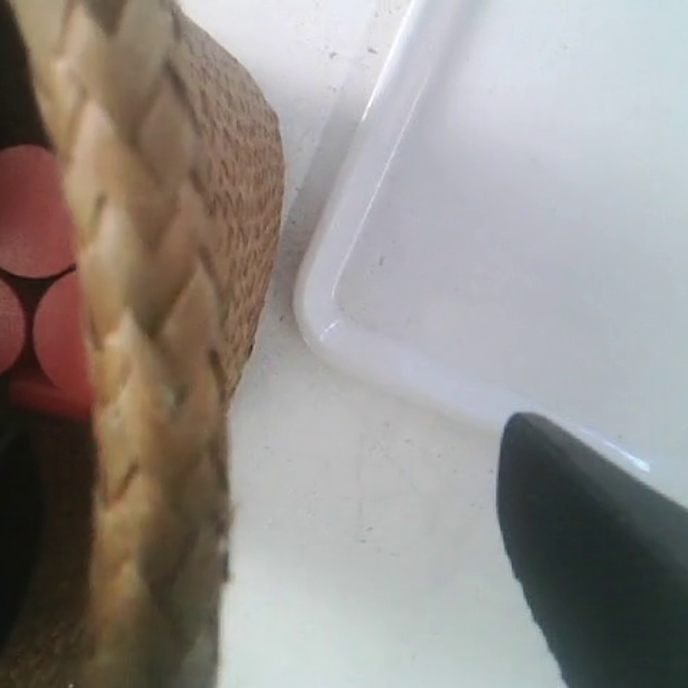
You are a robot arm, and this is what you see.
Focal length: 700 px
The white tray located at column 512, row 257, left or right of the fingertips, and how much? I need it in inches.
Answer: 4.2 in right, more or less.
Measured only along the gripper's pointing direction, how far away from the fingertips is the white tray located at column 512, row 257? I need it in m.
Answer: Roughly 0.178 m.
